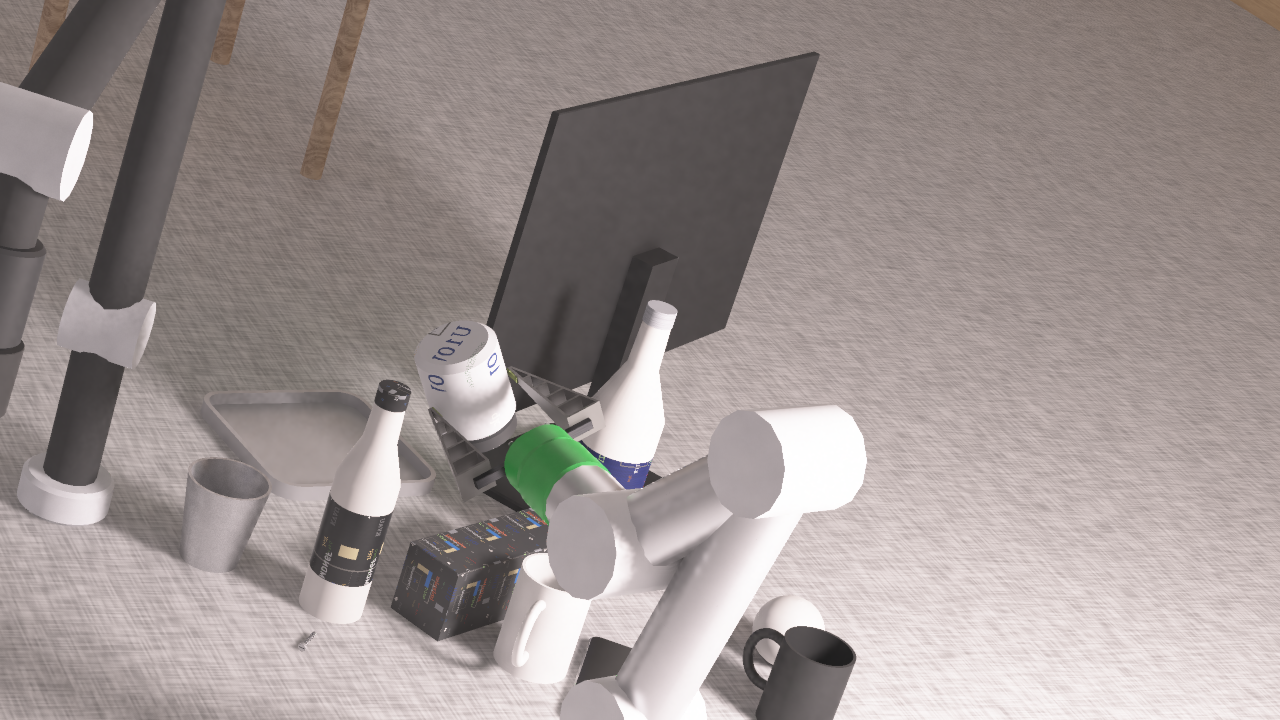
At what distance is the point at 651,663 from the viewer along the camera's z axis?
2111 millimetres

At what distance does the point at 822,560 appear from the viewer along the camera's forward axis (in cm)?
290.4

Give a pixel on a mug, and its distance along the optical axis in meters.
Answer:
[801,673], 2.501 meters

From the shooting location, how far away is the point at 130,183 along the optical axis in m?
2.388

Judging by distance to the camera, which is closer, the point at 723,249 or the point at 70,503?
the point at 70,503

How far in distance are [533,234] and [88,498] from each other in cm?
47.8

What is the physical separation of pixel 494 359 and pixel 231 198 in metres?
1.134

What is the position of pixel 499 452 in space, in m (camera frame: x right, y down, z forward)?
(-0.150, 0.099, 2.879)

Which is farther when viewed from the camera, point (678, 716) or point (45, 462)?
point (45, 462)

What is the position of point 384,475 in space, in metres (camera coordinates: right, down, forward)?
(-0.229, 0.104, 2.421)

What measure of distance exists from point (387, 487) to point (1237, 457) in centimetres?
153.3

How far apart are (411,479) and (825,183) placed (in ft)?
4.846

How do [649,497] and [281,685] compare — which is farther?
[281,685]

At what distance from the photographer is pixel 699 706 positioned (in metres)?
2.172

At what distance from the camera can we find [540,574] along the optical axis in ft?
8.243

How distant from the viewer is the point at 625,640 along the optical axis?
2.609m

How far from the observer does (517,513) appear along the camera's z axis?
2617 millimetres

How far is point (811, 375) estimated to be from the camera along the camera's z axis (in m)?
3.377

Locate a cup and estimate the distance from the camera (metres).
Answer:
(220, 512), 2.451 metres
